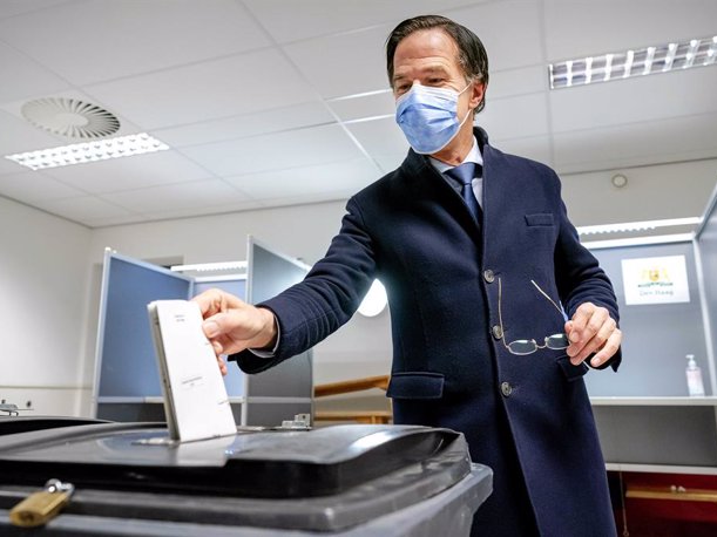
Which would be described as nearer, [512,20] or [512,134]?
[512,20]

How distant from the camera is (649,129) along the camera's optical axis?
346 centimetres

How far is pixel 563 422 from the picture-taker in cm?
82

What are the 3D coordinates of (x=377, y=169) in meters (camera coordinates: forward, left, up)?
(4.06, -0.13, 0.69)

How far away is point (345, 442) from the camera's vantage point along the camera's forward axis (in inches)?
17.3

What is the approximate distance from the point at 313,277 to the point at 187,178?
3.58 metres

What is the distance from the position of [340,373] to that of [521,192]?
11.7 ft

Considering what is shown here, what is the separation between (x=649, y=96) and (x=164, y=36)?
244 centimetres

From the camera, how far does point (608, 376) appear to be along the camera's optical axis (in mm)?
3322

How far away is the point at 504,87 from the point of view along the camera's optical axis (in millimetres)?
2969

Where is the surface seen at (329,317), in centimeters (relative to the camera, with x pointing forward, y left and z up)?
(80, 4, -7)

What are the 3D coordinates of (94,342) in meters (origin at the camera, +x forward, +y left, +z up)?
(5.13, 2.31, -0.65)

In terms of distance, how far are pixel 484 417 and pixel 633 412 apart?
9.25 ft

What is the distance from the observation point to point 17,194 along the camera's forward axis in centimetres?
442

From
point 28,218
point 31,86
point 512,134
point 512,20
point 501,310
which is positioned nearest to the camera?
point 501,310

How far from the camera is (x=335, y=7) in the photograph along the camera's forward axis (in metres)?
2.33

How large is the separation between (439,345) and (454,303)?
6cm

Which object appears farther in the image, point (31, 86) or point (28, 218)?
point (28, 218)

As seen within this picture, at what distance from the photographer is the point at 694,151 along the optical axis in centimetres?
377

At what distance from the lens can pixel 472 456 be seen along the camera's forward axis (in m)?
0.79

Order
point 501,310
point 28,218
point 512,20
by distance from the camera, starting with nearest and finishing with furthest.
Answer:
point 501,310
point 512,20
point 28,218

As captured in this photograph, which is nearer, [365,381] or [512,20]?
[512,20]

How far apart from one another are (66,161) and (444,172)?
3.57 meters
